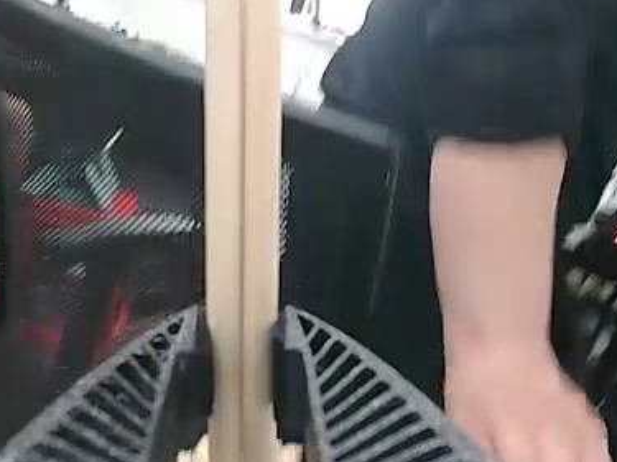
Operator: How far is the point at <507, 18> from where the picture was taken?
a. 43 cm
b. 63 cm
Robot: a.
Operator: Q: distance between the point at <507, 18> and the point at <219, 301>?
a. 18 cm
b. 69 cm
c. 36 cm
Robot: c.
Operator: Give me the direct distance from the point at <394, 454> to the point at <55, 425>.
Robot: 4 cm
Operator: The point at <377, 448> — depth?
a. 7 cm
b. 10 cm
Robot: b.
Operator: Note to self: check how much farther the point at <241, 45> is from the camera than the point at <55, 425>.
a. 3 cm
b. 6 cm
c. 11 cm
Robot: a.
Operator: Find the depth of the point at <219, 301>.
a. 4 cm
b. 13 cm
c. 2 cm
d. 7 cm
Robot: b.
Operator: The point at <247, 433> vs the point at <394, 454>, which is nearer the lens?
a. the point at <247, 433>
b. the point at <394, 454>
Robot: b.
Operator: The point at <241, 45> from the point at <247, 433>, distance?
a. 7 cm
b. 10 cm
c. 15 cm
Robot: a.
